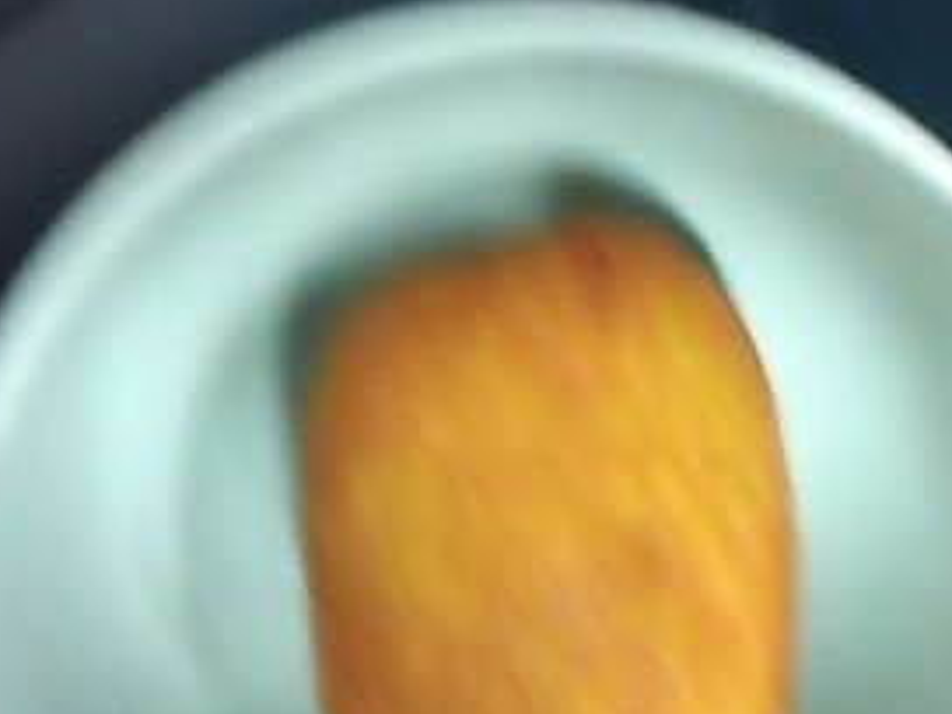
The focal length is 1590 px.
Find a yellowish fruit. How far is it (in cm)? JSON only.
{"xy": [540, 544], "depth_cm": 17.0}
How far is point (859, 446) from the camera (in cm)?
19.2
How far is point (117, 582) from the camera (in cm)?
18.9
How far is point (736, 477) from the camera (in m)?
0.177
